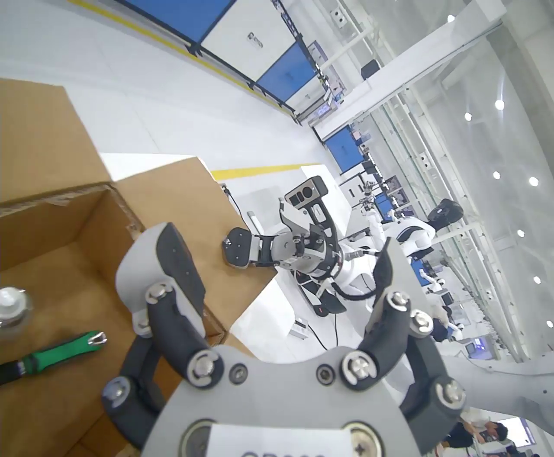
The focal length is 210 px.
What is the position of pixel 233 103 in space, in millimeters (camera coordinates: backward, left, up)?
(-2624, 621, 1619)

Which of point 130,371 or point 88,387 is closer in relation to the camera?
point 130,371

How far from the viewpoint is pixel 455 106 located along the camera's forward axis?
462.2 cm

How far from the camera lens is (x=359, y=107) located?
4868 millimetres

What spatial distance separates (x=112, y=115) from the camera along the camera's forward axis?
1.159 meters

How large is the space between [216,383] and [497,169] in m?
7.017

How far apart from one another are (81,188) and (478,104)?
6618 millimetres

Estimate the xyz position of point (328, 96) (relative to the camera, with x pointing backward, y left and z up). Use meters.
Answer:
(-4.840, -1.111, 3.149)

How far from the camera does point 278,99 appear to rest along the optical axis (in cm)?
415.5

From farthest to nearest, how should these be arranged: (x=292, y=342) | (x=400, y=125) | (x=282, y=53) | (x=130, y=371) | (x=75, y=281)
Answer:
(x=400, y=125)
(x=282, y=53)
(x=292, y=342)
(x=75, y=281)
(x=130, y=371)

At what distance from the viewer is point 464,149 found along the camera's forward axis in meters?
4.795

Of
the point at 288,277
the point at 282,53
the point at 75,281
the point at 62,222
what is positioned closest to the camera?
the point at 62,222

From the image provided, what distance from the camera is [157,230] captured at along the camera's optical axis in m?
0.096

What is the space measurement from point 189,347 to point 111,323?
32.7 cm

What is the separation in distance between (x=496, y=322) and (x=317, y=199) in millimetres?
7276

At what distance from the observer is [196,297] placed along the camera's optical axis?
0.096 m

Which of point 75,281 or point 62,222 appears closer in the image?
point 62,222

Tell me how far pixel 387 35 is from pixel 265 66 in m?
3.563

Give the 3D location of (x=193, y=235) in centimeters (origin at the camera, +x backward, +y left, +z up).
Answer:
(-26.8, 11.5, -0.9)

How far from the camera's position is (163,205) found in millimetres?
257

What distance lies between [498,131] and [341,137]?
3504 mm

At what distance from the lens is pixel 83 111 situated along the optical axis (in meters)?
1.022

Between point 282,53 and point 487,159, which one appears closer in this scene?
point 282,53
